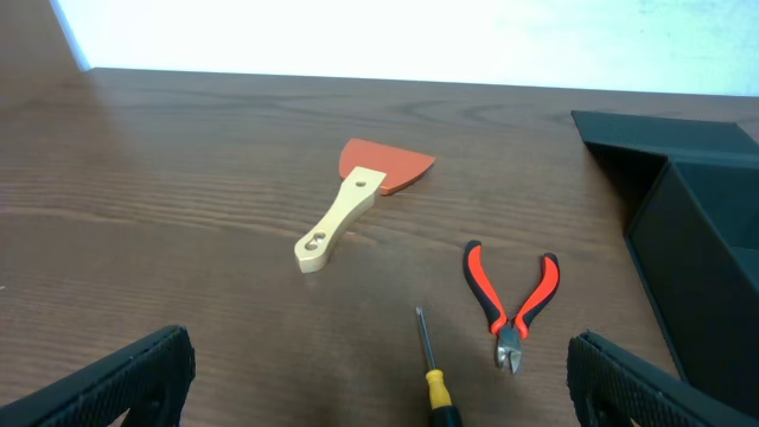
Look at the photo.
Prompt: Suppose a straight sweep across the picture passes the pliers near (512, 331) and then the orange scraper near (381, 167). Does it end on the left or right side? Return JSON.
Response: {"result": "left"}

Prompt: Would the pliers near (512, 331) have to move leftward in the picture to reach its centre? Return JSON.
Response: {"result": "yes"}

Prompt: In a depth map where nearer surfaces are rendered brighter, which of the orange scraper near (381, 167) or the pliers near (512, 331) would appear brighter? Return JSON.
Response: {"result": "the pliers"}

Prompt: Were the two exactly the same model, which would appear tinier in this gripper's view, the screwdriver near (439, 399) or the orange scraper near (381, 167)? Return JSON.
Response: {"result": "the orange scraper"}

